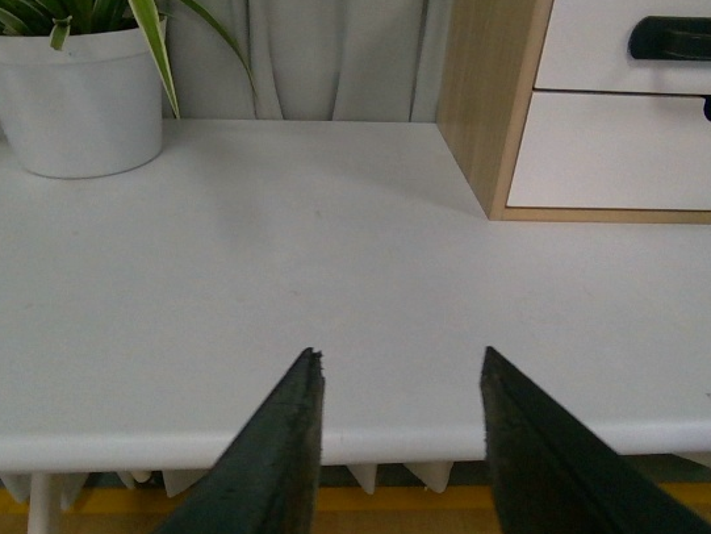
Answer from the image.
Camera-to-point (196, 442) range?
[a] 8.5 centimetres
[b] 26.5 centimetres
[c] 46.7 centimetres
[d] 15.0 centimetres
[b]
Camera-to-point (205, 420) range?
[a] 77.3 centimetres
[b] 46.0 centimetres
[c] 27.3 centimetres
[c]
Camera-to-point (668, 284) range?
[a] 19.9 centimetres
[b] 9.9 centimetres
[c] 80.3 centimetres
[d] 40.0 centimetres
[d]
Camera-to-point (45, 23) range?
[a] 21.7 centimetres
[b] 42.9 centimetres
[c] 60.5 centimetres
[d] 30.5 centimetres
[b]
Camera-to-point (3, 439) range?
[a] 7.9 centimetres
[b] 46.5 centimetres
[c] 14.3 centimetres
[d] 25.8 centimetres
[d]
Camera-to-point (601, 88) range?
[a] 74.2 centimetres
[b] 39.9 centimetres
[b]
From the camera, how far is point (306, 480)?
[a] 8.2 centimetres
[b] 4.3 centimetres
[a]
